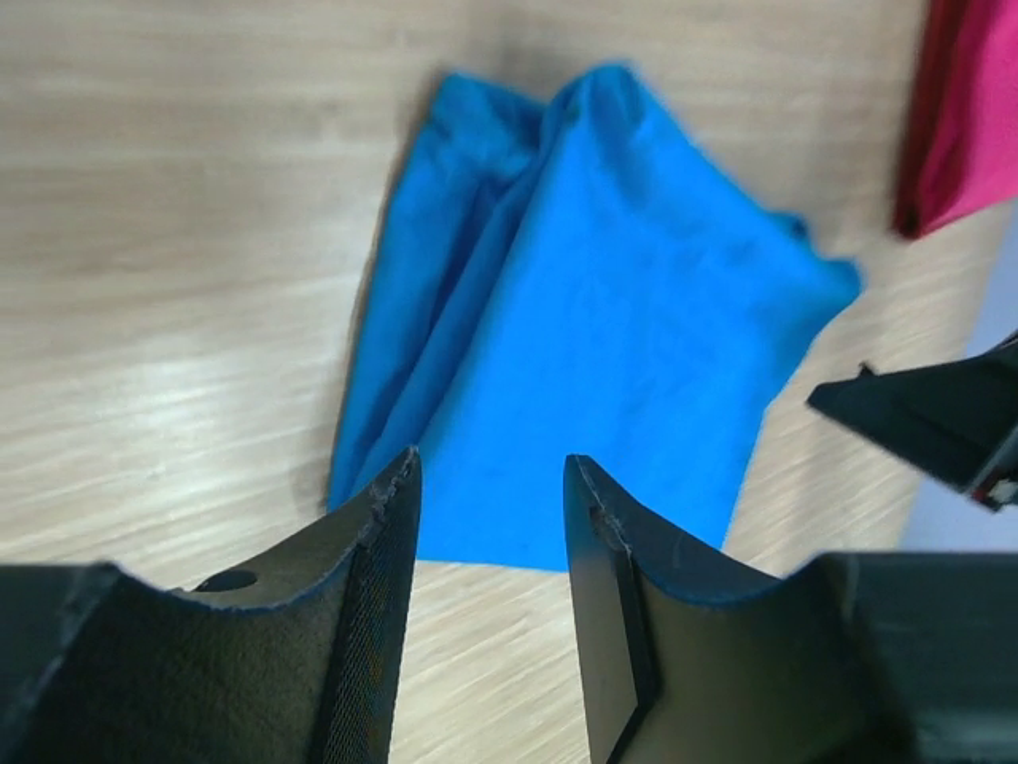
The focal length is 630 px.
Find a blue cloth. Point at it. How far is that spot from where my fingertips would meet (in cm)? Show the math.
Where the fingertips would meet: at (496, 462), depth ≈ 14.9 cm
Blue cloth: at (584, 293), depth ≈ 25.1 cm
Ahead = object depth - fingertip depth = 25.1 - 14.9 = 10.2 cm
Right of the fingertips ≈ 3.3 cm
Down from the fingertips ≈ -5.5 cm
Total distance = √(ahead² + right² + down²) = √(10.2² + 3.3² + (-5.5)²) = 12.0 cm
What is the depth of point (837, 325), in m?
0.43
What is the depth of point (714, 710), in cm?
5.5
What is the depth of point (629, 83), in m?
0.21
